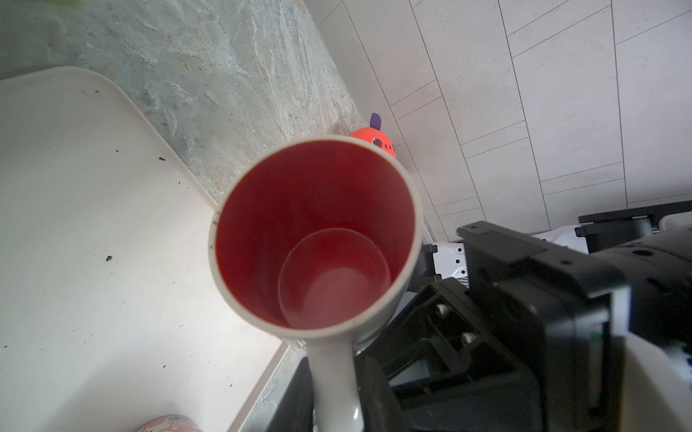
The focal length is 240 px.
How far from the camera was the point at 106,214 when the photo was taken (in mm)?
242

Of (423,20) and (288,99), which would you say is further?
(423,20)

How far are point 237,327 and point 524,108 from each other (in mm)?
674

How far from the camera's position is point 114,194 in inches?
9.77

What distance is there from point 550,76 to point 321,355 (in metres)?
0.663

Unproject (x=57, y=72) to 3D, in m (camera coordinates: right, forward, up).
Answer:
(-0.261, 0.228, 0.140)

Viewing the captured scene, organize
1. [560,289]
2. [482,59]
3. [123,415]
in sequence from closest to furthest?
[560,289], [123,415], [482,59]

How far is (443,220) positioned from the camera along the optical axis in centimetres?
76.3

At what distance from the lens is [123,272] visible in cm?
24.5

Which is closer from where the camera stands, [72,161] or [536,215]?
[72,161]

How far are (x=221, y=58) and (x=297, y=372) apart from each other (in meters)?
0.429

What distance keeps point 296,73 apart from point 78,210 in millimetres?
393

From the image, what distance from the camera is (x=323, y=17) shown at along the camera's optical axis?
573mm

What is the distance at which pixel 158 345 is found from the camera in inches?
10.09

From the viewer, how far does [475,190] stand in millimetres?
661

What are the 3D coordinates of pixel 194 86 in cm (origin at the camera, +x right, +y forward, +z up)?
(-18.8, 32.5, 18.1)

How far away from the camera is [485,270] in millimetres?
103
